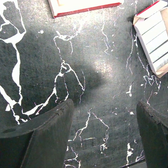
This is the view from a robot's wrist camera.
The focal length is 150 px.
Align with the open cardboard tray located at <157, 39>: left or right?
Right.
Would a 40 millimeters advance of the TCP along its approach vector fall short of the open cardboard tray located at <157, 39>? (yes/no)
Yes.
